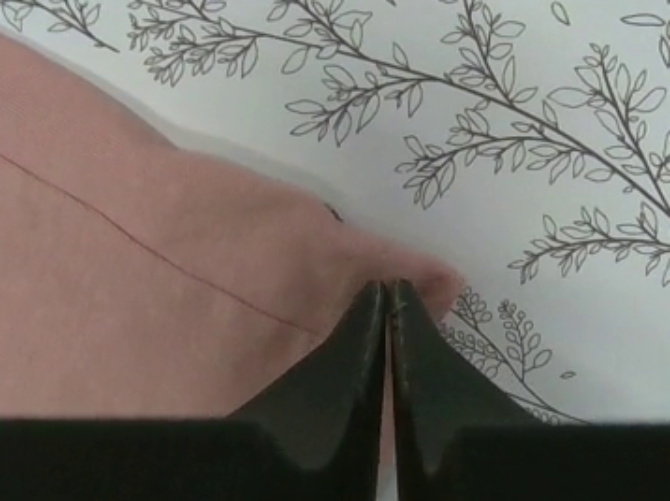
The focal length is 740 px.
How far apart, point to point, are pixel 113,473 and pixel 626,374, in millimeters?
About 145 mm.
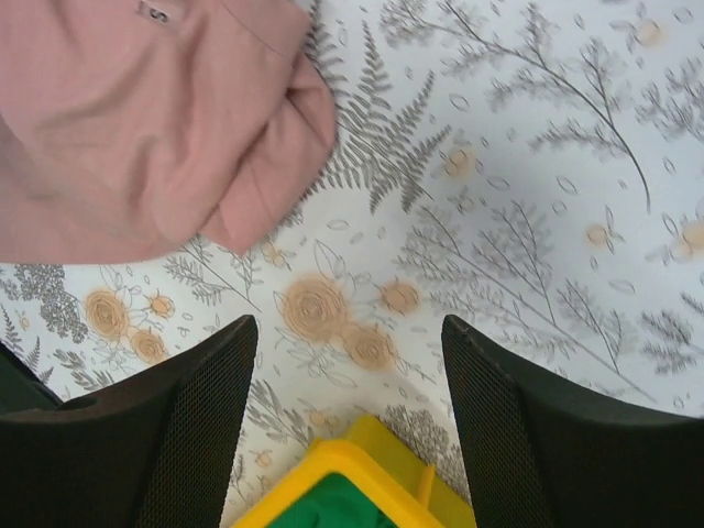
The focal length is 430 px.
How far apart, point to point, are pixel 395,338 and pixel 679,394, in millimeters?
About 149 mm.
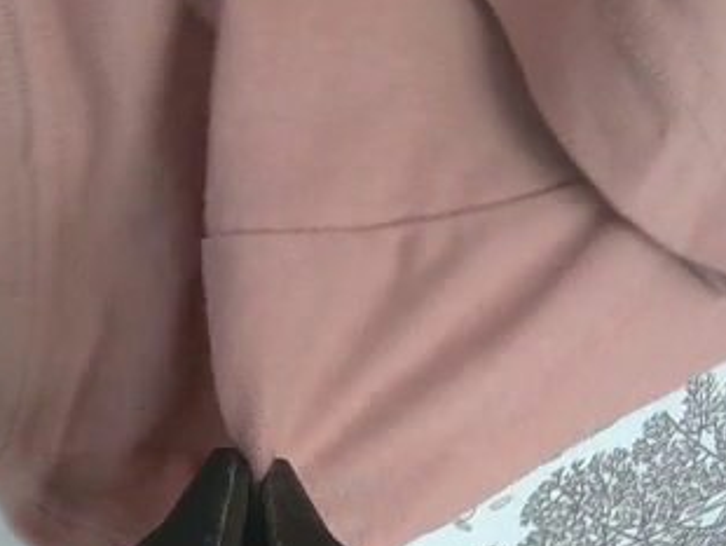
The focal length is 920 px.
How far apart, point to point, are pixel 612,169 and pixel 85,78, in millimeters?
About 92 mm.
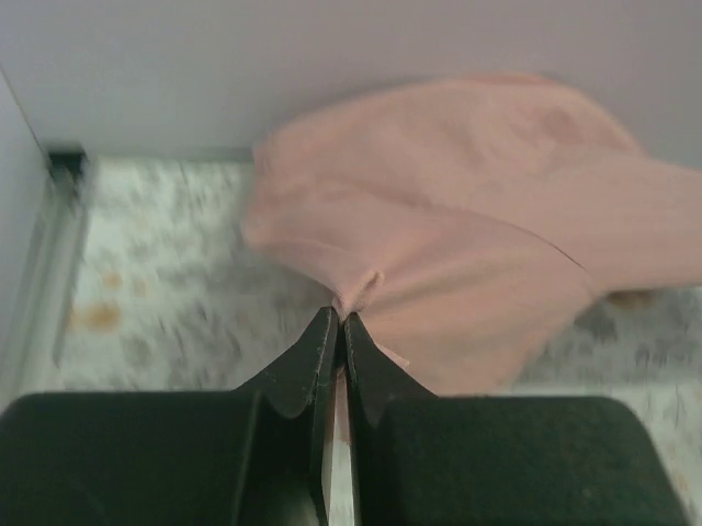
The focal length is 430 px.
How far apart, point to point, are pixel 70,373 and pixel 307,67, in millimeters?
About 363 mm.
